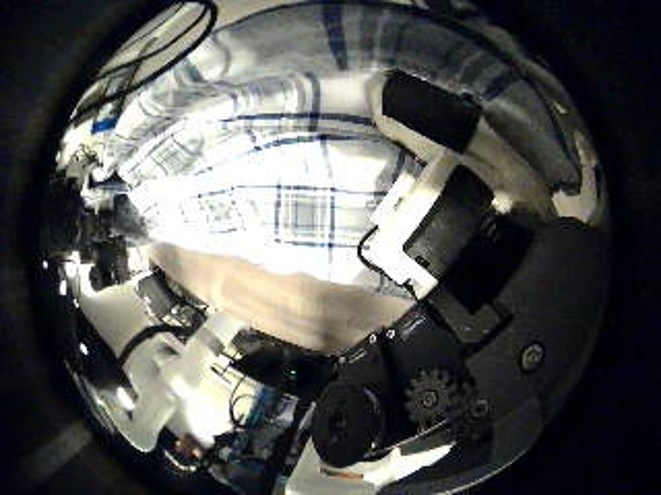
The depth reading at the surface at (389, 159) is 104 mm.
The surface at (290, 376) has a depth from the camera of 391 mm.
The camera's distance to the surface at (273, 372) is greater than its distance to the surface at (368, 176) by 302 mm.
